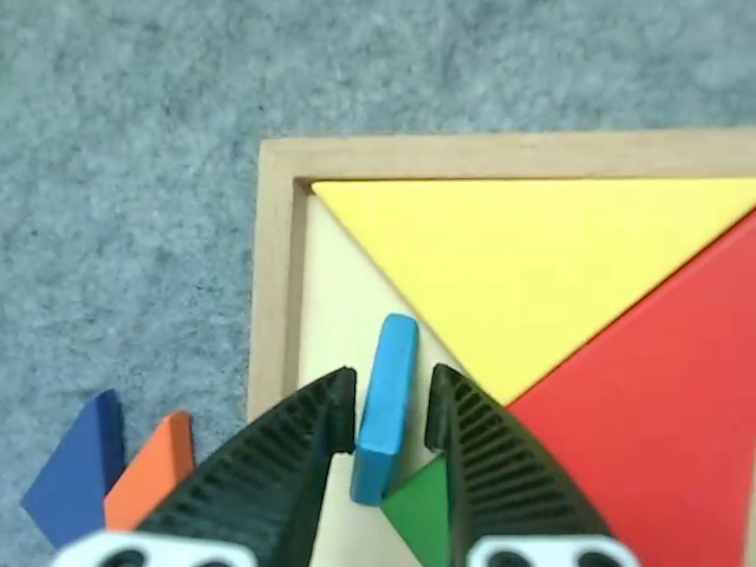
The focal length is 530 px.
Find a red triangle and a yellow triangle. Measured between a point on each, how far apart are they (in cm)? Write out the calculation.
Red triangle: pixel (646, 414), depth: about 10.6 cm
Yellow triangle: pixel (515, 268), depth: about 11.4 cm
Gap in the image plane: about 3.8 cm
Depth gap = 11.4 - 10.6 = 0.8 cm
Distance = sqrt(gap in the image plane^2 + depth gap^2) = sqrt(3.8^2 + 0.8^2) = 3.9 cm
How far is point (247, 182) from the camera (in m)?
0.146
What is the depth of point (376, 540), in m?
0.131
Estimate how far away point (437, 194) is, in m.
0.119
